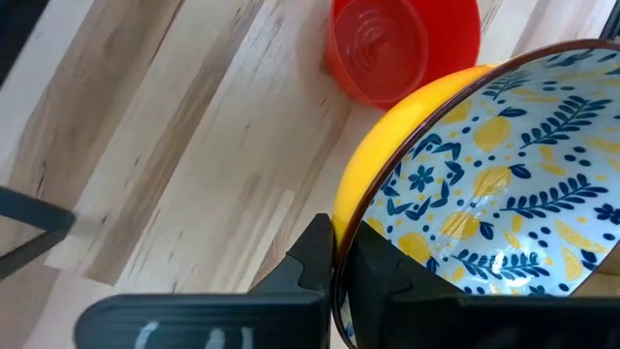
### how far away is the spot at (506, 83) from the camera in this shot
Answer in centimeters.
11.0 cm

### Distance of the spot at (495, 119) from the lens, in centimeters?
12.6 cm

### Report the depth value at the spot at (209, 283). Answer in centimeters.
23.9 cm

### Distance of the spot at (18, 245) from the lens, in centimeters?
19.7 cm

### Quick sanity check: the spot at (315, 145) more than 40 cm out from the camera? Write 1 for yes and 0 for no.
0

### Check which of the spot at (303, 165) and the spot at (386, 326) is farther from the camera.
the spot at (303, 165)

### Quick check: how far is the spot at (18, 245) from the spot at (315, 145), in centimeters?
20.8 cm

